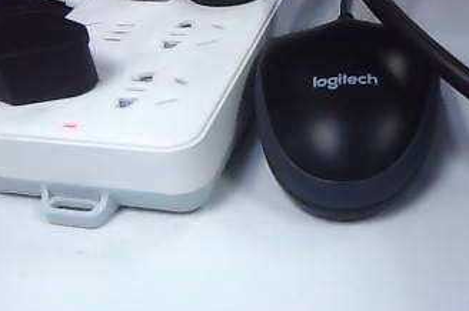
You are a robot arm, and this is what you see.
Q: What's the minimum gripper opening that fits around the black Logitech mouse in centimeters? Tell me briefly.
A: I'd estimate 6 cm.
